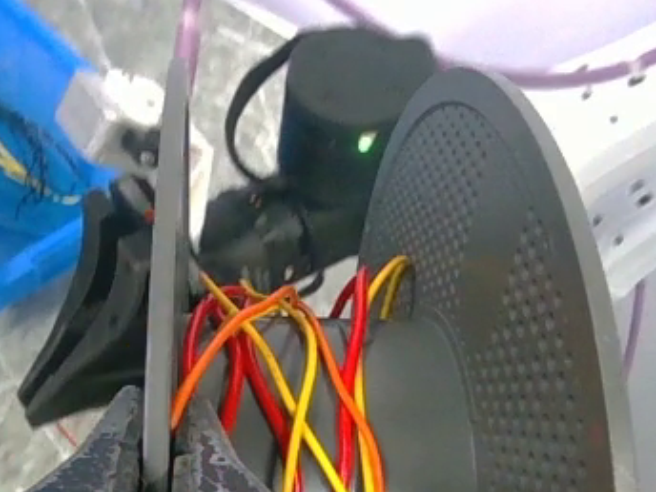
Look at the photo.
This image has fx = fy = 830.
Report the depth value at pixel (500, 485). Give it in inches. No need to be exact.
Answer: Around 6in.
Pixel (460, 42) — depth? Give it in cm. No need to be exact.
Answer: Around 83cm.
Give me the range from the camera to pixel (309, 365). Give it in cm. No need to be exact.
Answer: Around 17cm.
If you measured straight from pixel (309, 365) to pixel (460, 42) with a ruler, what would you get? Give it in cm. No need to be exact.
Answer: Around 71cm.
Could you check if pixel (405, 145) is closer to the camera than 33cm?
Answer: Yes.
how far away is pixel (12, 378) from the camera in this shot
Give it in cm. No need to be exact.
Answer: Around 55cm.
